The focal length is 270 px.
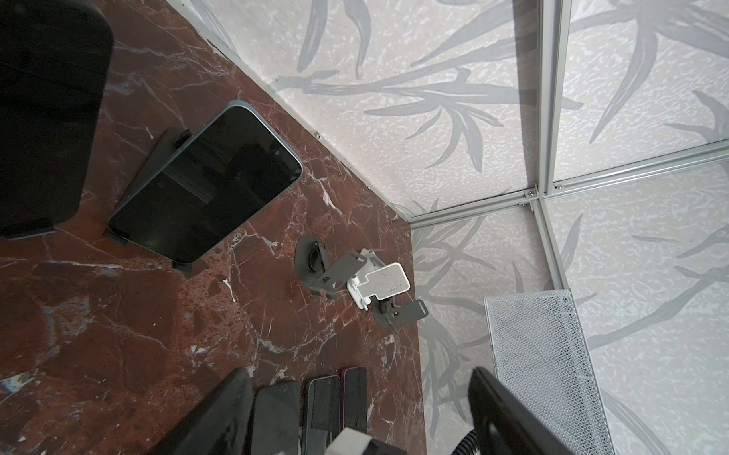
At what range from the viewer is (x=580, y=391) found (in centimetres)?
57.7

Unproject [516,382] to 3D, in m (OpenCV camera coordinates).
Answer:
(0.361, 0.345, 0.640)

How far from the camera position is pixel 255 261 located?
33.8 cm

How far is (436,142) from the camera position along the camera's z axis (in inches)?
23.44

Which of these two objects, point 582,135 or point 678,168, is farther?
point 678,168

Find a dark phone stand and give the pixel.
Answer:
(157, 157)

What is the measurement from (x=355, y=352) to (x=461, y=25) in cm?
51.3

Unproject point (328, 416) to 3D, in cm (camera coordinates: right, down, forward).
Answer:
(-5.3, 25.6, 38.6)

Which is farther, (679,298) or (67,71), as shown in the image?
(679,298)

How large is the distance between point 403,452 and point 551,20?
462mm

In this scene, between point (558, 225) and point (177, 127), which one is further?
point (558, 225)

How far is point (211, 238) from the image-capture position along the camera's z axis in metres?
0.237

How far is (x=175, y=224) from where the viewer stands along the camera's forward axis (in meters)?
0.217

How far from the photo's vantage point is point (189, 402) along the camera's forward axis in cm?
24.7

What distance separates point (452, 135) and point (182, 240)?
526mm

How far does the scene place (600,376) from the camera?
1.961 feet

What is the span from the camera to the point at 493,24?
1.247 ft

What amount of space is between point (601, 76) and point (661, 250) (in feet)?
1.382
